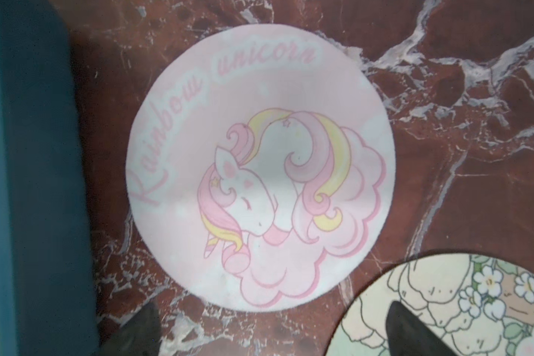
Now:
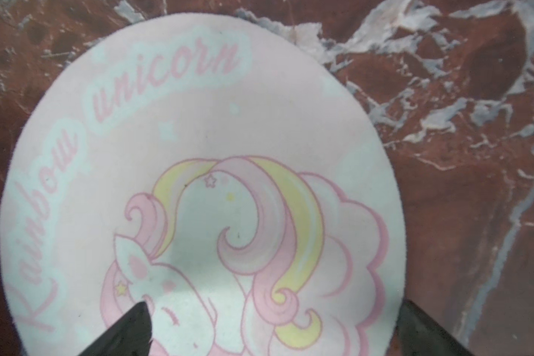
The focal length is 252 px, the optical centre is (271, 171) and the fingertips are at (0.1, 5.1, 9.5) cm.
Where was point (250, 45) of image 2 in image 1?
[322, 51]
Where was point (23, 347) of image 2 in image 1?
[131, 215]
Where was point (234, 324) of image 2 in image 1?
[288, 212]
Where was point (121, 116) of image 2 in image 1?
[235, 75]
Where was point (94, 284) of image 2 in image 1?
[195, 176]
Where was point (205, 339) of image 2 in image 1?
[267, 220]
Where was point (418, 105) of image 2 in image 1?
[409, 102]
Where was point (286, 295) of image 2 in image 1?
[323, 197]
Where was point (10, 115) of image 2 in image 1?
[153, 60]
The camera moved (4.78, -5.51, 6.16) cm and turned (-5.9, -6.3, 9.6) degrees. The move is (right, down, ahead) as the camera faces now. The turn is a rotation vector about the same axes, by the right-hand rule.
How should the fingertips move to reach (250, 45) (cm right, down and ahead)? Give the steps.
In image 1: (322, 51)
Lens distortion: small
Corrected for the turn = (322, 51) rotated by (5.9, 6.3, -9.6) degrees = (330, 4)
Disparity in x = 330 - 250 = 80 px
Pixels from centre = 330 - 271 = 59 px
Depth = (focal length · move right - pixels from centre · move ahead) / disparity = (252 · 4.78 - 59 · 6.16) / 80 = (1204.56 - 363.44) / 80 = 841.12 / 80 = 10.5 cm
Right of the camera ≈ -0.8 cm
Down from the camera ≈ -4.9 cm
From the fingertips = (right, down, depth) - fingertips = (-0.8, -4.9, 10.5) - (0.1, 5.1, 9.5) = (-0.9, -10.0, 1.0) cm
Between the fingers? no
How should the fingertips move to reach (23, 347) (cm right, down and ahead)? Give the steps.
In image 1: (131, 215)
Lens distortion: small
Corrected for the turn = (131, 215) rotated by (5.9, 6.3, -9.6) degrees = (174, 206)
Disparity in x = 174 - 23 = 151 px
Pixels from centre = 174 - 271 = -97 px
Depth = (focal length · move right - pixels from centre · move ahead) / disparity = (252 · 4.78 - (-97) · 6.16) / 151 = (1204.56 - (-597.52)) / 151 = 1802.08 / 151 = 11.9 cm
Right of the camera ≈ -11.7 cm
Down from the camera ≈ 7.8 cm
From the fingertips = (right, down, depth) - fingertips = (-11.7, 7.8, 11.9) - (0.1, 5.1, 9.5) = (-11.8, 2.7, 2.4) cm
Between the fingers? no
